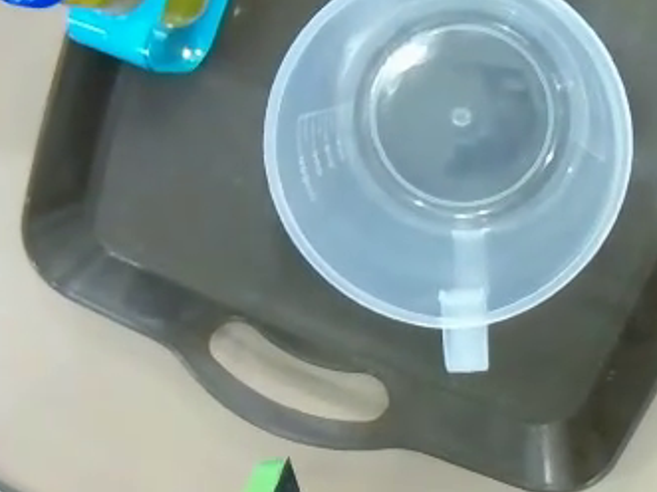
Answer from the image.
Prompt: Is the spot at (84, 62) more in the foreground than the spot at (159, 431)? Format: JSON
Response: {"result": true}

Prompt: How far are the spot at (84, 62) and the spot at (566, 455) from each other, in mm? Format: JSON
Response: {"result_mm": 274}

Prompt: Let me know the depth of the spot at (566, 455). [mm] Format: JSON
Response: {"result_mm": 300}

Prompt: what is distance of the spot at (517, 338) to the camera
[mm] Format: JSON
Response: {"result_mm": 306}

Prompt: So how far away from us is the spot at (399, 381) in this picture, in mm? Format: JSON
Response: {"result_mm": 320}

